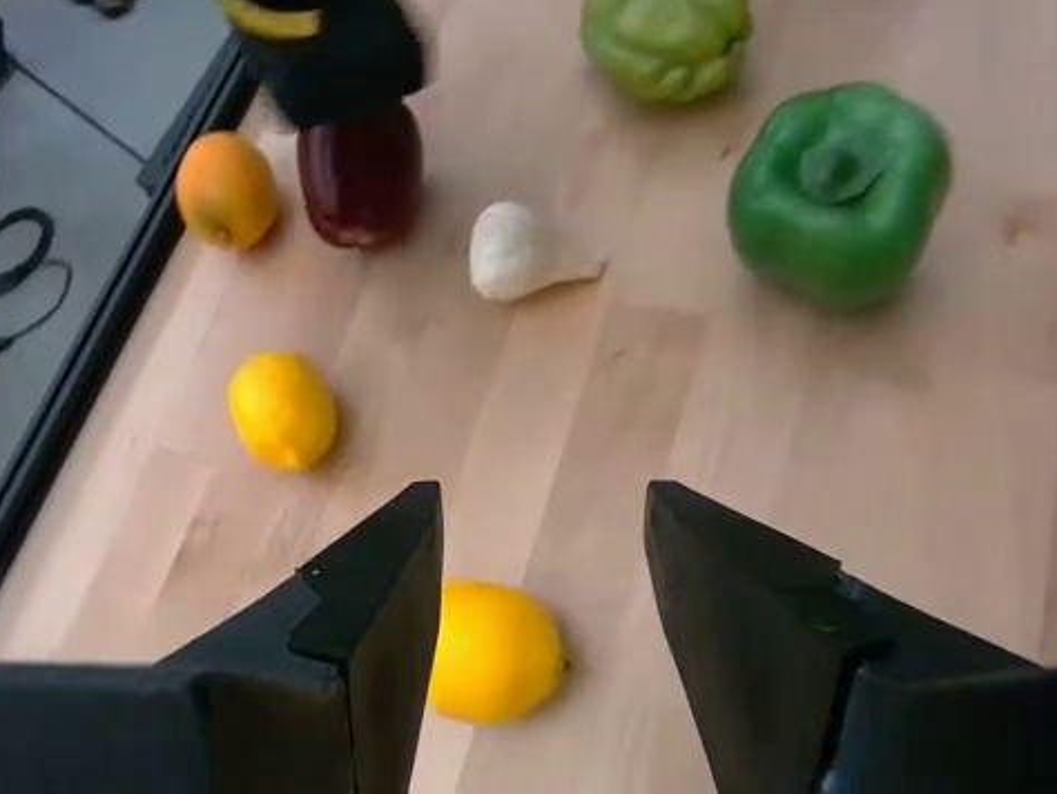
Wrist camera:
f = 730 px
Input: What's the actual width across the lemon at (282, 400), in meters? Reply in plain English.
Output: The real-world width of the lemon at (282, 400) is close to 0.051 meters.
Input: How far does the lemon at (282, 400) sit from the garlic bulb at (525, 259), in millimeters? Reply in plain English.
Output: The actual distance between the garlic bulb at (525, 259) and the lemon at (282, 400) is close to 135 millimeters.
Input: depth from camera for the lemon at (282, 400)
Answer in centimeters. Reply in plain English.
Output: The camera is separated from the lemon at (282, 400) by 34.9 centimeters.
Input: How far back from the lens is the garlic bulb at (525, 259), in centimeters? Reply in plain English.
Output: From the lens, the garlic bulb at (525, 259) is about 34.6 centimeters away.
